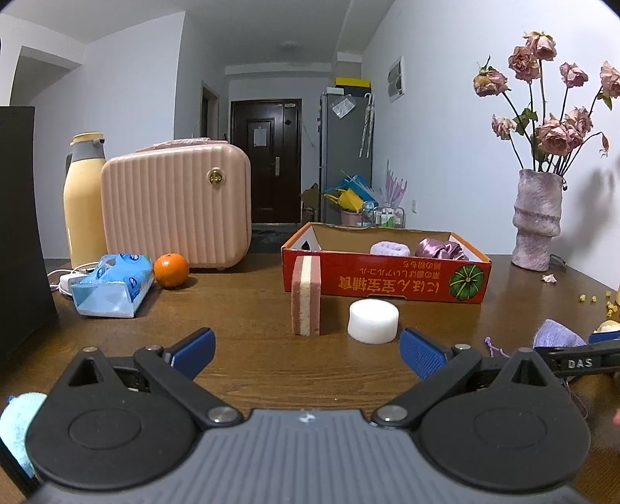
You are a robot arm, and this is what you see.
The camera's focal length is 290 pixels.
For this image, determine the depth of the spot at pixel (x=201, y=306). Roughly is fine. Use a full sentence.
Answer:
From the viewpoint of this photo, the spot at pixel (x=201, y=306) is 0.4 m away.
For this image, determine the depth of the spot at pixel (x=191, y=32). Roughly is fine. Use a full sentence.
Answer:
From the viewpoint of this photo, the spot at pixel (x=191, y=32) is 2.2 m away.
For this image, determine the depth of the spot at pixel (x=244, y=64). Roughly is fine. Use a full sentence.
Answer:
From the viewpoint of this photo, the spot at pixel (x=244, y=64) is 3.8 m away.
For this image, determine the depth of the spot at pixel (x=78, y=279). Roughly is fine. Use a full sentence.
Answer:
From the viewpoint of this photo, the spot at pixel (x=78, y=279) is 0.4 m away.
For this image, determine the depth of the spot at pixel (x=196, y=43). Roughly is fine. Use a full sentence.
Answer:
From the viewpoint of this photo, the spot at pixel (x=196, y=43) is 2.5 m away.
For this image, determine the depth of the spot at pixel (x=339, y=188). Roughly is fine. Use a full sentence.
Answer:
From the viewpoint of this photo, the spot at pixel (x=339, y=188) is 2.9 m away.
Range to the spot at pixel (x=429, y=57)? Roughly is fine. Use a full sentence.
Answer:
The camera is separated from the spot at pixel (x=429, y=57) by 1.4 m.
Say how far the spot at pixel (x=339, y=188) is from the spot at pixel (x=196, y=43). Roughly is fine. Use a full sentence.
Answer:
The spot at pixel (x=339, y=188) and the spot at pixel (x=196, y=43) are 2.4 m apart.
